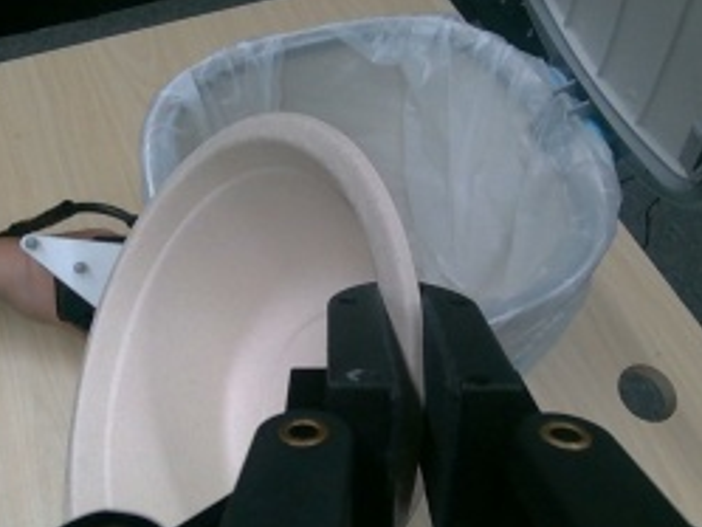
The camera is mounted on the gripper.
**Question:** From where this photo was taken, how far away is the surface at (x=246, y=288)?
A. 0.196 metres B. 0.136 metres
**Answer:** A

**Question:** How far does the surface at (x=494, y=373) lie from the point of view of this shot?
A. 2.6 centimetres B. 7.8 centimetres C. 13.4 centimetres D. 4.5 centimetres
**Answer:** B

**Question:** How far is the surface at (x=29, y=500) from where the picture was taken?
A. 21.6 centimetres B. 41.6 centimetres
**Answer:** B

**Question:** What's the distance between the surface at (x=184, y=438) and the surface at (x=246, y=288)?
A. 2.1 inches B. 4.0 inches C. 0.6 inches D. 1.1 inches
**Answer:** A

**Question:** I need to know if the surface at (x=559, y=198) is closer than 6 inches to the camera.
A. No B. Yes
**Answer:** A

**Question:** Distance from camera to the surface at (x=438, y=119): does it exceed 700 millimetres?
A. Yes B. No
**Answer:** B

